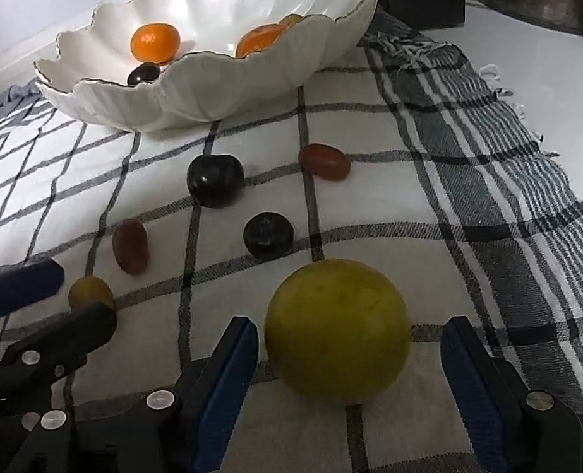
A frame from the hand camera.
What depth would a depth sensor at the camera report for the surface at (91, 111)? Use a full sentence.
The surface at (91, 111) appears at a camera distance of 20.6 cm.

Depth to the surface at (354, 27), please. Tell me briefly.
The scene depth at the surface at (354, 27) is 20.8 cm.

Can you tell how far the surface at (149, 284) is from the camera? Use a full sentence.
By my estimate, the surface at (149, 284) is 17.7 cm from the camera.

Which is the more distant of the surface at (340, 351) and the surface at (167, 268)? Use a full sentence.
Ranking the surface at (340, 351) and the surface at (167, 268) by depth, the farther comes out as the surface at (167, 268).

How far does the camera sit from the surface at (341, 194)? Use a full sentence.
The distance between the lens and the surface at (341, 194) is 19.1 cm.

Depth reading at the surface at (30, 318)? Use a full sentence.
From where the picture was taken, the surface at (30, 318) is about 17.5 cm away.

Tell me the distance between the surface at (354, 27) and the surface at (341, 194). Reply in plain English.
Straight-line distance, the surface at (354, 27) to the surface at (341, 194): 10.7 cm.

